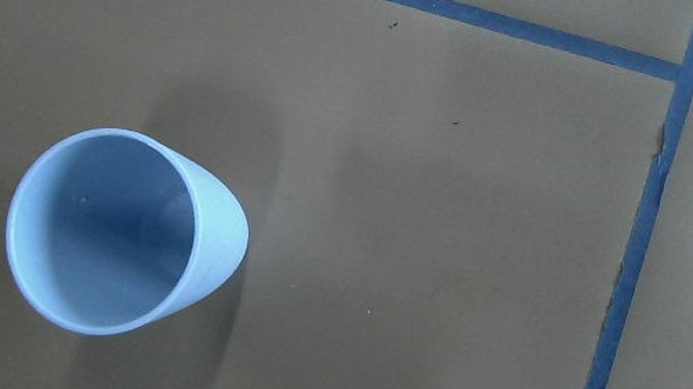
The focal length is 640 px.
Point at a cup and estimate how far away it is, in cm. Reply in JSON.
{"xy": [124, 233], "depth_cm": 32.5}
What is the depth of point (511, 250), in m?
0.33
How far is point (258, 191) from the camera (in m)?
0.35
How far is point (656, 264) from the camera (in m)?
0.33
